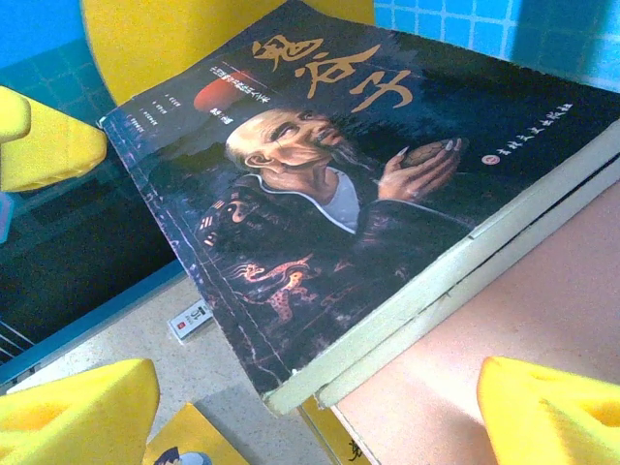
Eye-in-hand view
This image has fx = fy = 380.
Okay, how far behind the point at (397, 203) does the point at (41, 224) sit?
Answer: 476 mm
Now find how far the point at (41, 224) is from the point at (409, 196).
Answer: 659 mm
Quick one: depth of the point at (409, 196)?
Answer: 116 mm
